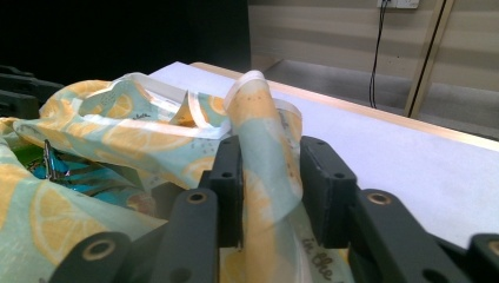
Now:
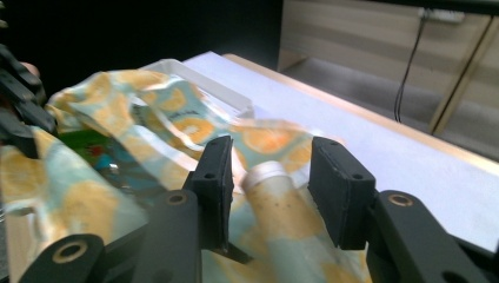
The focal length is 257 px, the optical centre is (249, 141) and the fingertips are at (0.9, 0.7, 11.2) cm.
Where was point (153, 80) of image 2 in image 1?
[97, 87]
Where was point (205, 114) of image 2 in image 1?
[158, 115]
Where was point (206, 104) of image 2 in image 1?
[156, 104]
